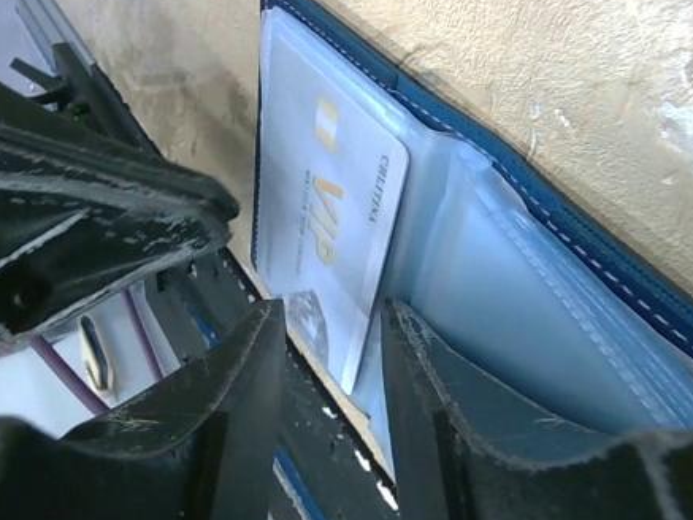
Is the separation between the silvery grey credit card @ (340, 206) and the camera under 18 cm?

Yes.

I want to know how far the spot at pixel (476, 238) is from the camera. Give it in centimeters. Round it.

Roughly 11 cm.

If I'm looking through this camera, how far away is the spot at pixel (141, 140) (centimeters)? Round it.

Roughly 32 cm.

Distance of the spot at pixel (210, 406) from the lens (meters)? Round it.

Roughly 0.08 m.

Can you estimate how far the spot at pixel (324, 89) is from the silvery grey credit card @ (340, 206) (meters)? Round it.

Roughly 0.03 m.

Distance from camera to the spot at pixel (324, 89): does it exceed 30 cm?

No.

